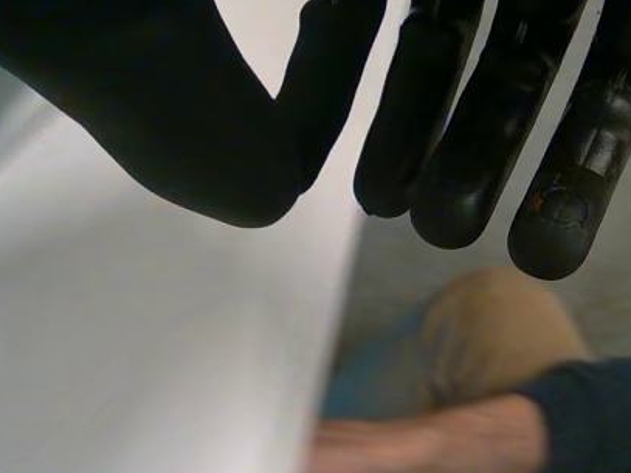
Depth check: which is nearer the camera, the spot at <5, 132> or the spot at <281, 44>? the spot at <5, 132>
What's the as-the-crow-flies distance from the spot at <59, 225> to the spot at <53, 284>? Give it in centimeters. Roughly is fine. 2 cm
Quick sanity check: the spot at <89, 199> more than 30 cm out from the camera? Return a boolean. false
Depth to the spot at <53, 284>, please. Give it in centimeters. Roughly is fine. 18 cm
Give me the range from the camera to the spot at <141, 248>. Give it in centimeters. Roughly is fine. 20 cm
What is the distance between the camera and the spot at <121, 197>? Give it in centimeters. Roughly is fine. 20 cm
